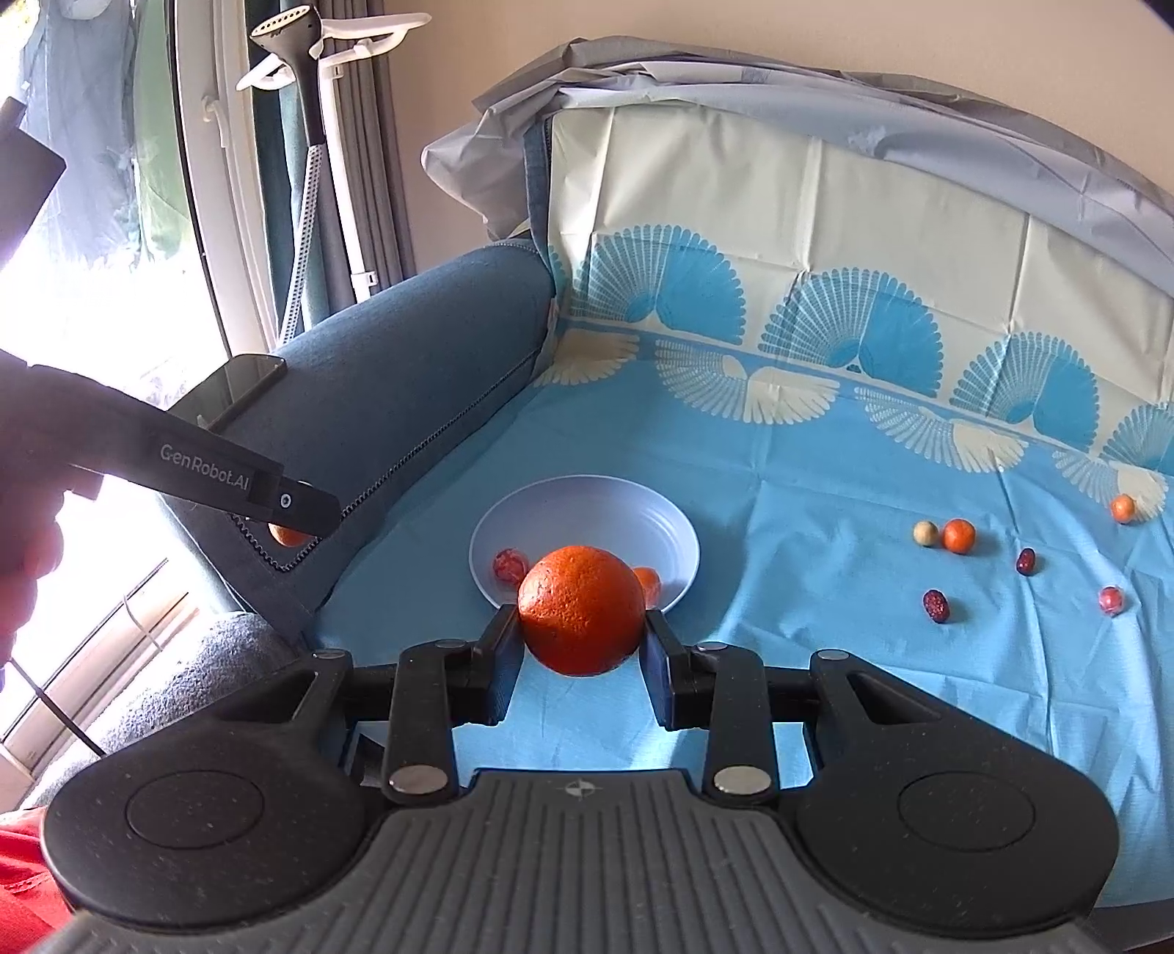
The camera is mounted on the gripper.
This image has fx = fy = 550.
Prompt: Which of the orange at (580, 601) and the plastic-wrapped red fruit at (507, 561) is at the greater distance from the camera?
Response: The plastic-wrapped red fruit

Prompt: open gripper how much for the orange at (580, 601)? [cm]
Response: 3.1 centimeters

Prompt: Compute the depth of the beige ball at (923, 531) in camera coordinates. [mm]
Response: 467 millimeters

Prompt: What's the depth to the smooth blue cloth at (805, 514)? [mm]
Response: 521 millimeters

